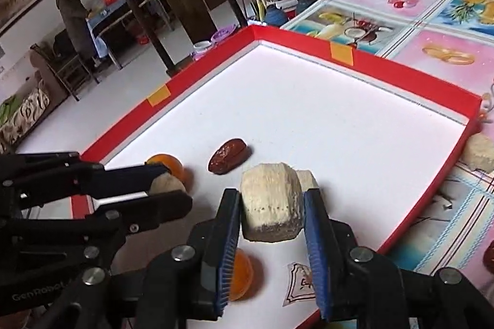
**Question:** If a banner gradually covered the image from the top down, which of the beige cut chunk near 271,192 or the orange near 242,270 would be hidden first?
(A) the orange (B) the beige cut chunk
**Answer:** B

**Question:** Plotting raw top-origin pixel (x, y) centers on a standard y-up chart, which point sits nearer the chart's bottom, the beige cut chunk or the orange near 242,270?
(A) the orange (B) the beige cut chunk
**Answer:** B

